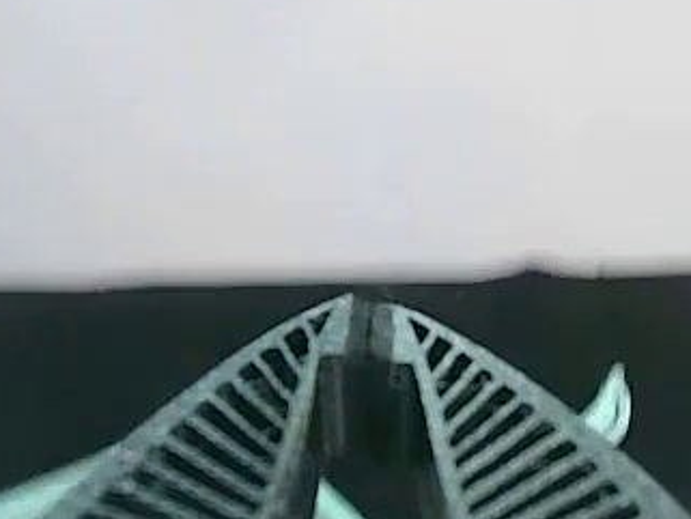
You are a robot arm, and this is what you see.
Prompt: I need the actual distance from pixel 377,418 to pixel 76,427, not the on-screen one. I need it in inches. Return JSON.
Response: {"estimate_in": 16}

Prompt: Please give distance of pixel 326,110 from pixel 655,123. I need it in inches. Return JSON.
Response: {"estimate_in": 9}

Prompt: So how far away from us is pixel 177,444 in this picture? I need it in inches. Return JSON.
Response: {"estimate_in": 4}

Prompt: How far does pixel 326,110 lie from the point of view of this shot? I need it in inches. Return JSON.
Response: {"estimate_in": 24}

